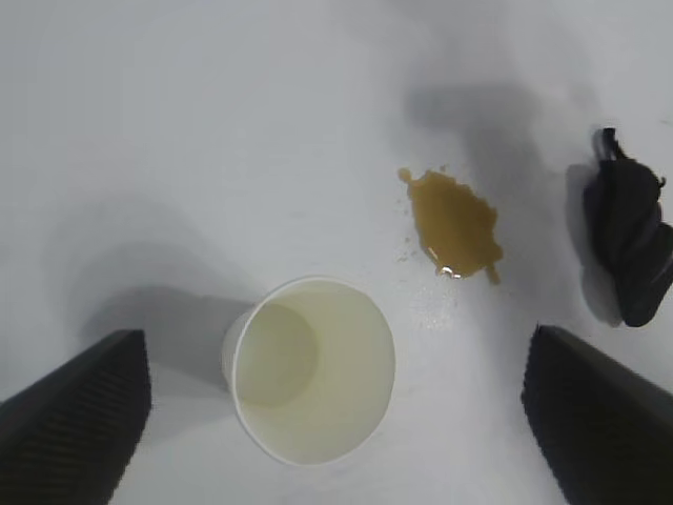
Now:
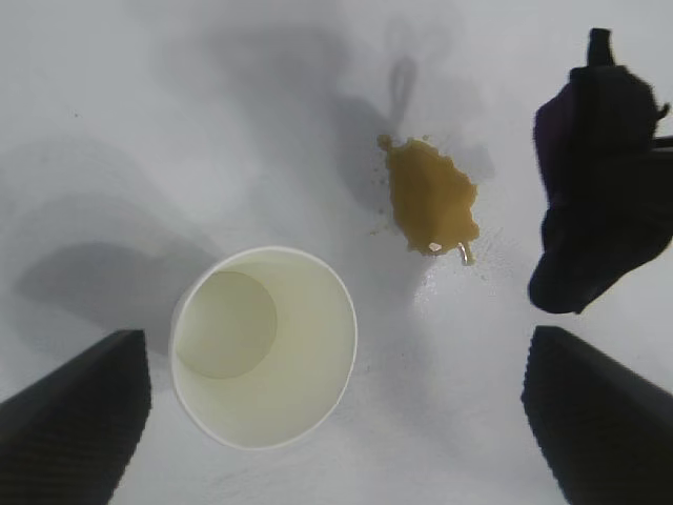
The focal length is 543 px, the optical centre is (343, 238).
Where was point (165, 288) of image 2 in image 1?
[214, 324]
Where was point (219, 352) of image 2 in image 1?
[266, 382]
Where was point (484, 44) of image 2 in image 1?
[490, 78]
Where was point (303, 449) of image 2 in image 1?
[351, 471]
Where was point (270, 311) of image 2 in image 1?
[311, 340]
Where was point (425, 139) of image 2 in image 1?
[442, 170]
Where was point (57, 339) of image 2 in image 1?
hidden
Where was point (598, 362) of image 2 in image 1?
on the gripper
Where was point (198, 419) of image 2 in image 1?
[258, 437]
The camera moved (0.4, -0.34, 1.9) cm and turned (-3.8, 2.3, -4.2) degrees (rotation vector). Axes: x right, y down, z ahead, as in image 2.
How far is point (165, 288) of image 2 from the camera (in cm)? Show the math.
Match in image 1: (214, 324)
Lens distortion: small
Without the rotation = (214, 324) rotated by (3.8, -2.3, 4.2) degrees = (187, 278)
Shift in x = 187 - 165 = 22 px
Pixels from centre = 187 - 343 = -156 px
Depth = (focal length · move right - pixels from centre · move ahead) / shift = (543 · 0.4 - (-156) · 1.9) / 22 = (217.2 - (-296.4)) / 22 = 513.6 / 22 = 23.3 cm
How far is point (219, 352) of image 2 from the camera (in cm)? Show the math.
Match in image 1: (266, 382)
Lens distortion: small
Without the rotation = (266, 382) rotated by (3.8, -2.3, 4.2) degrees = (236, 338)
Shift in x = 236 - 219 = 17 px
Pixels from centre = 236 - 343 = -107 px
Depth = (focal length · move right - pixels from centre · move ahead) / shift = (543 · 0.4 - (-107) · 1.9) / 17 = (217.2 - (-203.3)) / 17 = 420.5 / 17 = 24.7 cm
